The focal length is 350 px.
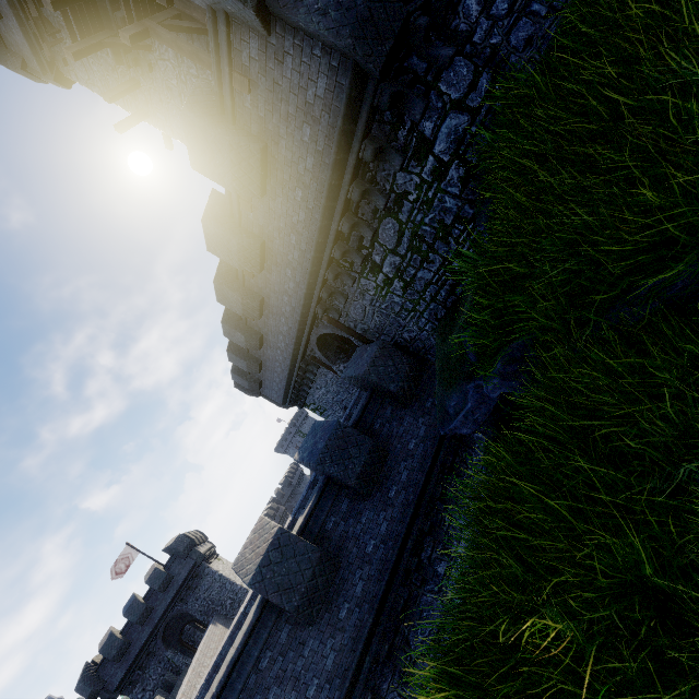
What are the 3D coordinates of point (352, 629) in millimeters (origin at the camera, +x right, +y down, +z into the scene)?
(65, 6650, 8297)

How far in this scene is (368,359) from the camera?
10891 millimetres

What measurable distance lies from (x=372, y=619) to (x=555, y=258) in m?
9.01

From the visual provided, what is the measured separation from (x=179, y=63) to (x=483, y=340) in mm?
15288

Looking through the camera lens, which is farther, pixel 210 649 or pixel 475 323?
pixel 210 649

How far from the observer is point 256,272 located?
1111cm

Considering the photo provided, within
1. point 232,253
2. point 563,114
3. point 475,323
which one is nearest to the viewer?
point 563,114

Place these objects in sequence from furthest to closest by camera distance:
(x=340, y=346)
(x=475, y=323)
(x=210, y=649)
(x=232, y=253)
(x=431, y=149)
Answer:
(x=210, y=649)
(x=340, y=346)
(x=232, y=253)
(x=431, y=149)
(x=475, y=323)

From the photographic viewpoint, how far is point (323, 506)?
927cm

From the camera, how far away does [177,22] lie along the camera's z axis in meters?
11.0

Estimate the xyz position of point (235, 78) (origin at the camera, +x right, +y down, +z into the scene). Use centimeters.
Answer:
(-215, -511, 659)

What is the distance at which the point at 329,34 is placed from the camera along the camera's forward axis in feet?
17.2

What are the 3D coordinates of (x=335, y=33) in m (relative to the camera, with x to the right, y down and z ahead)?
(-0.20, -4.73, 5.23)

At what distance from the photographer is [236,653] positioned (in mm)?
7660

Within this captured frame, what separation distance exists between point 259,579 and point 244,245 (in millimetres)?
8508

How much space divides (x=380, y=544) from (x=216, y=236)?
969cm

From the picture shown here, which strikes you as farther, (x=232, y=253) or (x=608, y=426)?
(x=232, y=253)

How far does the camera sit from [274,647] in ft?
25.7

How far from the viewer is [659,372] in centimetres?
273

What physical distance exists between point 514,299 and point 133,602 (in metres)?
38.7

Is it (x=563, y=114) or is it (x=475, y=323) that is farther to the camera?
(x=475, y=323)

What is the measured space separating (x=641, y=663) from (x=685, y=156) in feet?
11.9

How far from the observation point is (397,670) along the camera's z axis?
8.58 metres
